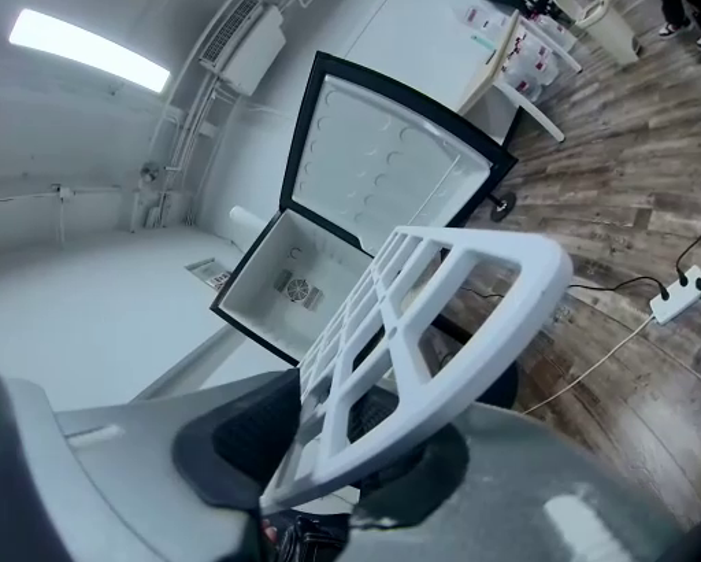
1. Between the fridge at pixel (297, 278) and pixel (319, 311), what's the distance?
15.3 cm
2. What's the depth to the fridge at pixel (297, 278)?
78.0 cm
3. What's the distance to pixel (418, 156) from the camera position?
37.9 cm
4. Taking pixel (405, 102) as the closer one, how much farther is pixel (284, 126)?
154.1 cm
